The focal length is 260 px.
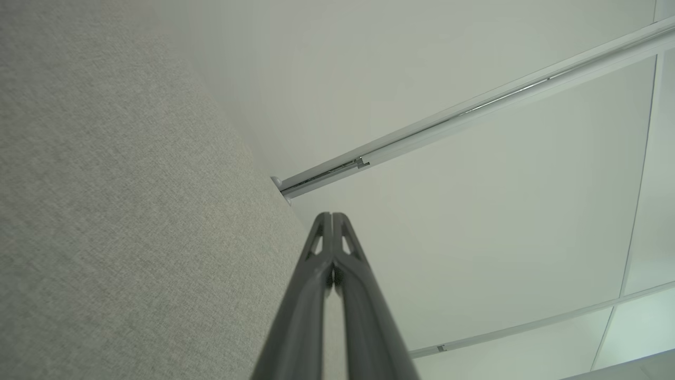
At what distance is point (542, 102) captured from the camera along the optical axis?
2.144 ft

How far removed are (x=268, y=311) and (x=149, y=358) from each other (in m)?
0.129

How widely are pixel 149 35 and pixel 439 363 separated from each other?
1.602 m

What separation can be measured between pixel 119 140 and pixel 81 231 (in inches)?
3.04

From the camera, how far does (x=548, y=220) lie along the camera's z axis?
2.756ft

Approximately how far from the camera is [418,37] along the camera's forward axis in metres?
0.589

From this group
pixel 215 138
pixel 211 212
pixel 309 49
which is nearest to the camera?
pixel 211 212

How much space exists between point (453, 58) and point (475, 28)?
7.5cm

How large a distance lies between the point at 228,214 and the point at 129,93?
0.135 m

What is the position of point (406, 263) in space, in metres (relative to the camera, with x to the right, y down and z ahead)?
(0.252, 0.223, 0.943)

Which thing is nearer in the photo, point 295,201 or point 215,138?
point 215,138

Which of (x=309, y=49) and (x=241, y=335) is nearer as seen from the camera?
(x=241, y=335)

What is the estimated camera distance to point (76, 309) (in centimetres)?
12.8

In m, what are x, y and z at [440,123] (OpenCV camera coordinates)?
(0.279, -0.213, 0.698)

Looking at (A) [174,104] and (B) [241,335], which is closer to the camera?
(B) [241,335]

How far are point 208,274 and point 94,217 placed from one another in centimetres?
9.1

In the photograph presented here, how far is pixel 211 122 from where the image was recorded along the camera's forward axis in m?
0.325

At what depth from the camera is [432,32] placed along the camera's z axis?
0.583 meters

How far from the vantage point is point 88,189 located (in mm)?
155

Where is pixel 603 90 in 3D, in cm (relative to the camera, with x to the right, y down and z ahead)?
(68.9, -29.0, 63.0)

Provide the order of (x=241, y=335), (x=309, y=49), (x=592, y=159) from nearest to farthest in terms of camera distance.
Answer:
(x=241, y=335), (x=309, y=49), (x=592, y=159)

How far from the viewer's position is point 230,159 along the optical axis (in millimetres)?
329

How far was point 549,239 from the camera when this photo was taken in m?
0.882
